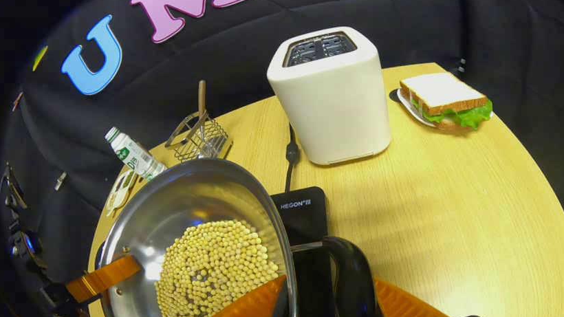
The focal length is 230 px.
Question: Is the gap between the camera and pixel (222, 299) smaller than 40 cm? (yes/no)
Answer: Yes.

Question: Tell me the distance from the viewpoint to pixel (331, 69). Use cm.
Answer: Around 19.8 cm.

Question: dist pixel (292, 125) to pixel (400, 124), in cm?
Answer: Around 17.2 cm.

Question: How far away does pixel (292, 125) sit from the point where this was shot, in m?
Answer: Around 0.275 m.

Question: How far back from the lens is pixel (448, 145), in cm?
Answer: Around 24.0 cm.

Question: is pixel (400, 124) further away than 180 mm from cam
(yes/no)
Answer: Yes.

